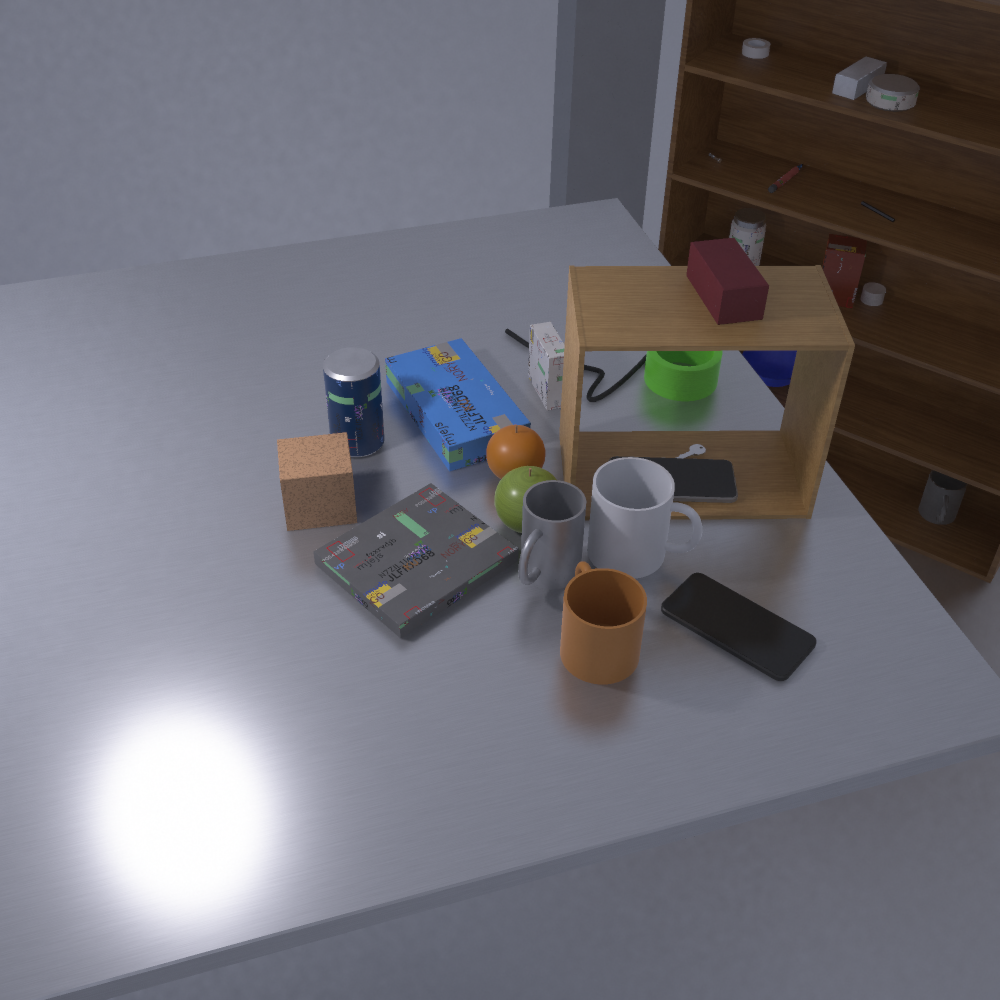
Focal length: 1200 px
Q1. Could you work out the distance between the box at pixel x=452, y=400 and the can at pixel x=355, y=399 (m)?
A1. 0.14 m

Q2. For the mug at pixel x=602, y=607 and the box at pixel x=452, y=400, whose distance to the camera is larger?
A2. The box

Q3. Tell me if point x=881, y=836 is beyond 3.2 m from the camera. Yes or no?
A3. No

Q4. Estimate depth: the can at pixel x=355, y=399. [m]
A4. 1.39 m

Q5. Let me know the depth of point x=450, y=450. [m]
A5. 1.42 m

